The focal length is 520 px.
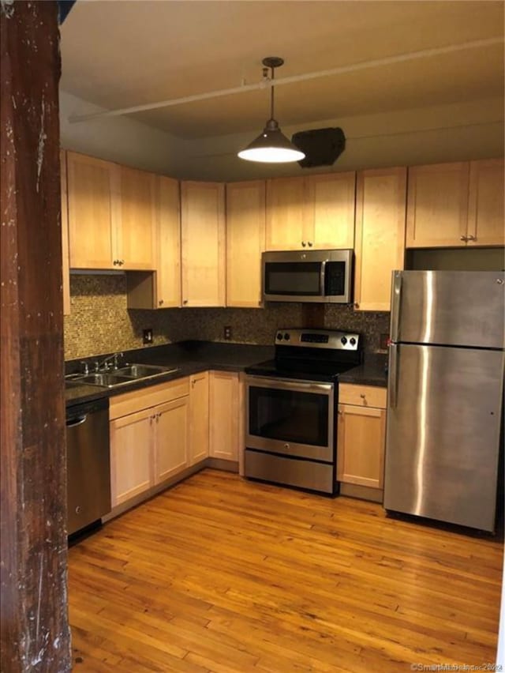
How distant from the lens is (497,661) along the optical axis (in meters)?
1.29

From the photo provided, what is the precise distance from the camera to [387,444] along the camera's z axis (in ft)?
11.0

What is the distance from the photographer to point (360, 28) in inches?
99.4

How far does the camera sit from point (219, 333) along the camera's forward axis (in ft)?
15.4

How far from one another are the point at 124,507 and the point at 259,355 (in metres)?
1.60

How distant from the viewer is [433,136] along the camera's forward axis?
12.4ft

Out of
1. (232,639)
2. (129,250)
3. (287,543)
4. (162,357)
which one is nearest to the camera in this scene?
(232,639)

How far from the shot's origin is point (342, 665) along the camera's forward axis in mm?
2088

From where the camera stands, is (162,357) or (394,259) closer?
(394,259)

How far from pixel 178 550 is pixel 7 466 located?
2115 mm

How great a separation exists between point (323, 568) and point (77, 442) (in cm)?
151

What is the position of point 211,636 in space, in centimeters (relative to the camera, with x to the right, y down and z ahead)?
(-18, 130, 226)

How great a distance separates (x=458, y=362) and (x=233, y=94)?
224cm

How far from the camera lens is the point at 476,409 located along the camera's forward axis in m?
3.07

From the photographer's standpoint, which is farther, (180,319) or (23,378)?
(180,319)

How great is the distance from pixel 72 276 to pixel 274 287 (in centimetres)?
148

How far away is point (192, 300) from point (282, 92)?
1.67 m

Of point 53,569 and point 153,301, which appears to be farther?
point 153,301

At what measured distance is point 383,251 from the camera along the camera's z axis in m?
3.66

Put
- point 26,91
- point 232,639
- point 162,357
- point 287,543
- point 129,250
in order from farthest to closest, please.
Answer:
point 162,357 → point 129,250 → point 287,543 → point 232,639 → point 26,91

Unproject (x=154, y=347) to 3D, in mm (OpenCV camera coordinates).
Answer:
(-820, 89, 4340)

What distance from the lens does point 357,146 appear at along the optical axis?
4.03 m

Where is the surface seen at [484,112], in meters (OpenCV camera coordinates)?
(1.61, -1.55, 3.61)
